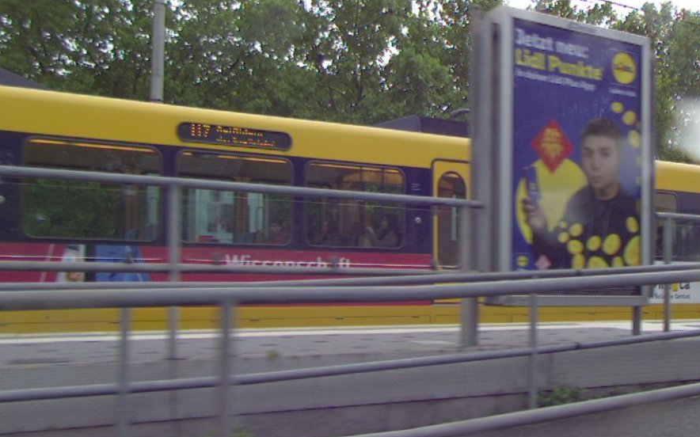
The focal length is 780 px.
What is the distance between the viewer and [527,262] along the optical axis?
5.04 meters

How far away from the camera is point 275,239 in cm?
1025

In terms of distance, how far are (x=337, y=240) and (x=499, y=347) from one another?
610cm

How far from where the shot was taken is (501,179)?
4.95 m

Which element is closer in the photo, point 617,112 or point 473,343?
point 473,343

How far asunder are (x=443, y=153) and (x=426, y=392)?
729 centimetres

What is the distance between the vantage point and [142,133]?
966 cm

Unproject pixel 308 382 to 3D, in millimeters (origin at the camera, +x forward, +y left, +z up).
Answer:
(4190, 219, -853)

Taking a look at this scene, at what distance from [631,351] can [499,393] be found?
1155 millimetres

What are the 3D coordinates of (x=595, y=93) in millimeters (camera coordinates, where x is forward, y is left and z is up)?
(5310, -1697, 832)

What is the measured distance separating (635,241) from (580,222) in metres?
0.47

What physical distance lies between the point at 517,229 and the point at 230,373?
212 cm

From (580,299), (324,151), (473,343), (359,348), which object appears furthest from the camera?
(324,151)

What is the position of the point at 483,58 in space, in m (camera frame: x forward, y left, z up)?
(5.02, -0.86, 0.98)

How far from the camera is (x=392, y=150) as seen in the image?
1109cm

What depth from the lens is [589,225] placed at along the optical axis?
5192 millimetres

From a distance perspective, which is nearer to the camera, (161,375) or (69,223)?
(161,375)

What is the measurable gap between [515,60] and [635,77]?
3.40ft

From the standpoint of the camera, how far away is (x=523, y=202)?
5001mm

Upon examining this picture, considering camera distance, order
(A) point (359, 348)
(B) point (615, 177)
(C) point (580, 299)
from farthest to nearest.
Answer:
(B) point (615, 177)
(C) point (580, 299)
(A) point (359, 348)

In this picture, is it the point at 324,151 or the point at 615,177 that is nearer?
the point at 615,177

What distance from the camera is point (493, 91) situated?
505 centimetres

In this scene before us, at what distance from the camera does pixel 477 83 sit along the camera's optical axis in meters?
5.06
